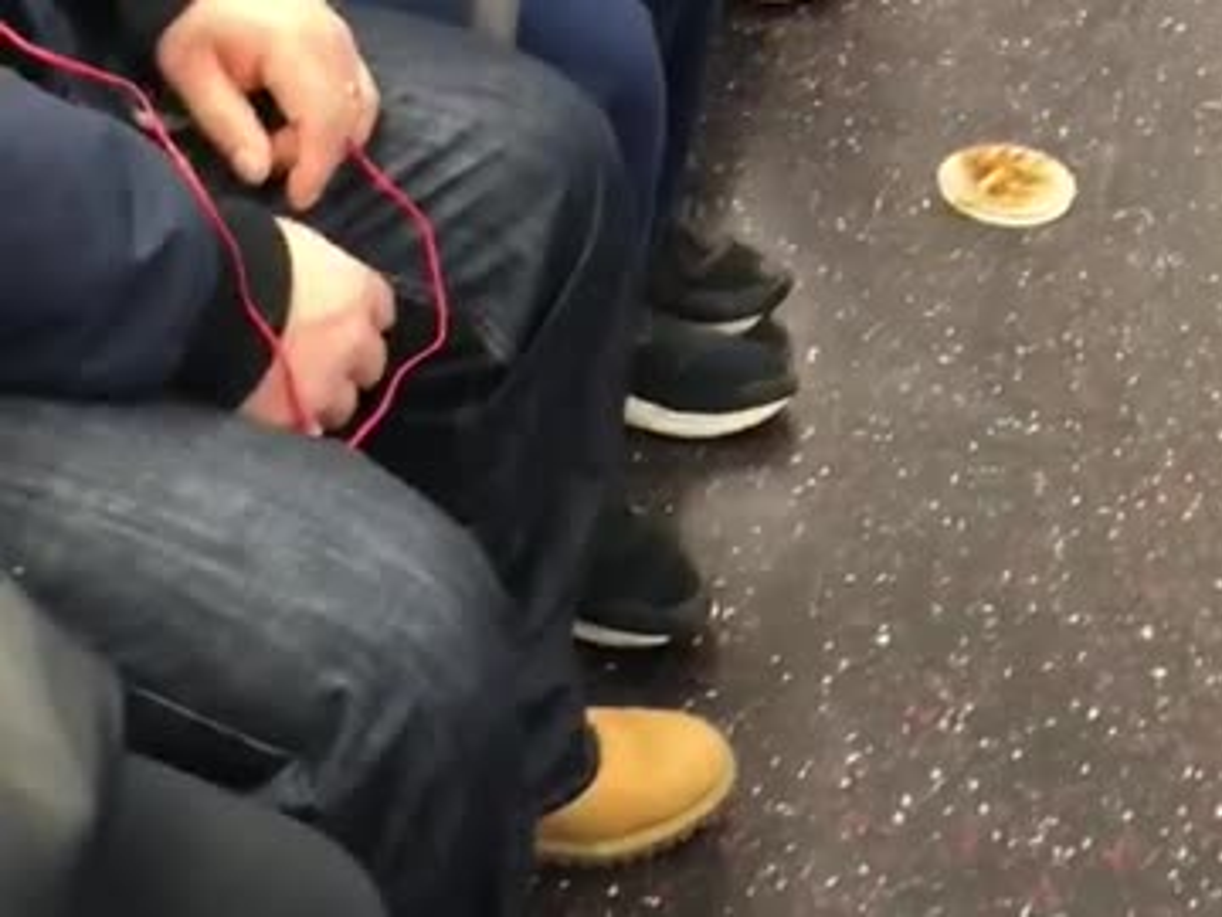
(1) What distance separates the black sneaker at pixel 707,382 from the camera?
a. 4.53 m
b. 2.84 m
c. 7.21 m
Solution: b. 2.84 m
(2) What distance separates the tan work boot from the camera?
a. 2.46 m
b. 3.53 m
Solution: a. 2.46 m
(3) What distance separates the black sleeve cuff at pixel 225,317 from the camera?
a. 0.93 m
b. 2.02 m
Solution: b. 2.02 m
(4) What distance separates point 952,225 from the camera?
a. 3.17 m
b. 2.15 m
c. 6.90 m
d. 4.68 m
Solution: a. 3.17 m
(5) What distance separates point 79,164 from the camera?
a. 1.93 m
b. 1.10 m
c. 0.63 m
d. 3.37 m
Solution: a. 1.93 m
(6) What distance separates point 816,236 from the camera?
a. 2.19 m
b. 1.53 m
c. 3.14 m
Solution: c. 3.14 m
